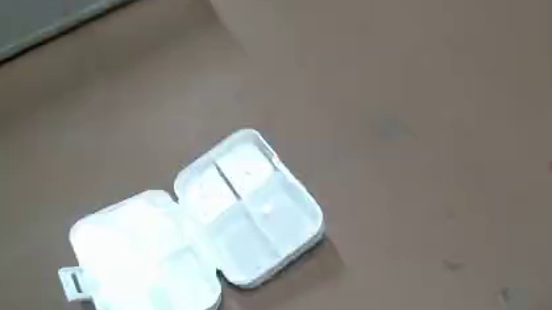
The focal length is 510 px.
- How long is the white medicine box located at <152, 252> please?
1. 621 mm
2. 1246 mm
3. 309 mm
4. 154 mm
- 4
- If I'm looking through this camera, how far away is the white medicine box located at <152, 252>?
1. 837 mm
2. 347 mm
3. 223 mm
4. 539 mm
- 2
